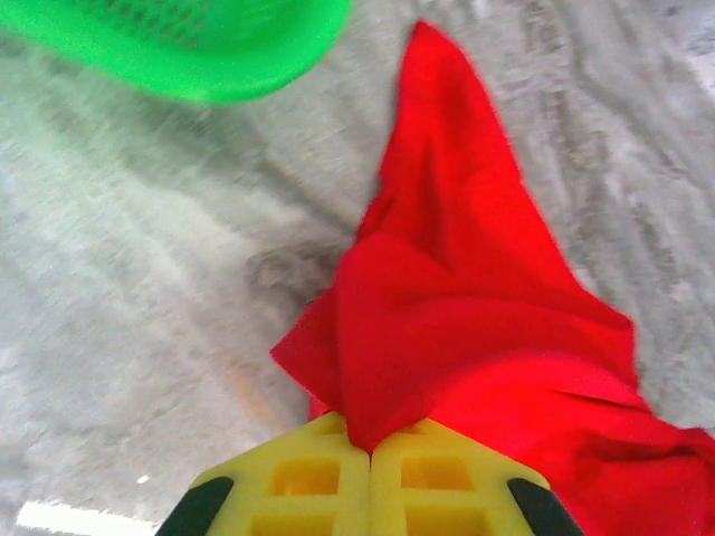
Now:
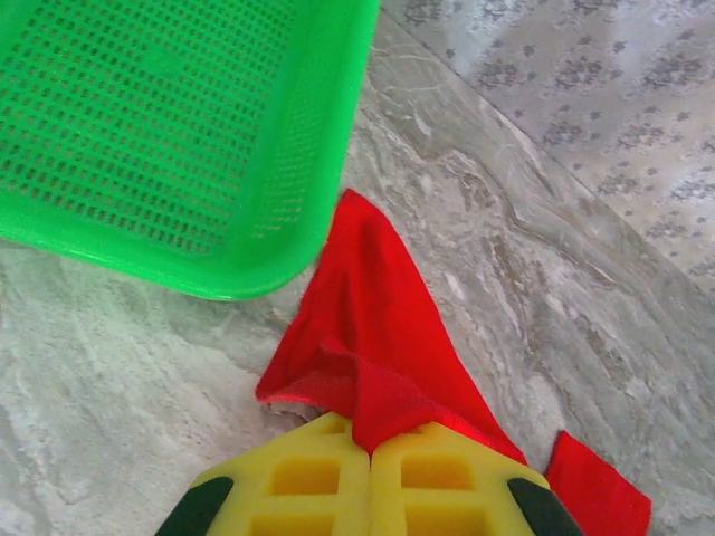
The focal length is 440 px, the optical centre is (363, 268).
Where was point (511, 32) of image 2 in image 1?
out of view
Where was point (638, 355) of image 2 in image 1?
[691, 257]
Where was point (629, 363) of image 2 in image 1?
[681, 265]
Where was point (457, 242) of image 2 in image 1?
[509, 93]
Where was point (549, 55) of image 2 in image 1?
out of view
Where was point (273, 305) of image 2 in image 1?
[267, 144]
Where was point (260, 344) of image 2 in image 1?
[247, 196]
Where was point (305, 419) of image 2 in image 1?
[303, 295]
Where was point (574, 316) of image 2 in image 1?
[632, 204]
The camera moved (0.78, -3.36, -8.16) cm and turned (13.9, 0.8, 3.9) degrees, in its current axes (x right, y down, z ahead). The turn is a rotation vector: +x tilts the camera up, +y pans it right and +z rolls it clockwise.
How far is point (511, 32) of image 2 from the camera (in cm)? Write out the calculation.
Same point in image 1: out of view, so can't triangulate
Estimated depth ≈ 46.4 cm
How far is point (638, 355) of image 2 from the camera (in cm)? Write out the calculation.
Same point in image 1: (691, 257)
Lens distortion: small
Without the rotation = (691, 257) rotated by (-13.9, -0.8, -3.9) degrees = (689, 342)
Shift in x = 689 − 638 = 51 px
Pixels from centre = 689 − 363 = 326 px
Depth = (focal length × move right − pixels from centre × move ahead) ÷ shift = (440 × 0.78 − 326 × (-8.16)) ÷ 51 = (343.2 − (-2660.16)) ÷ 51 = 3003.36 ÷ 51 = 58.9 cm
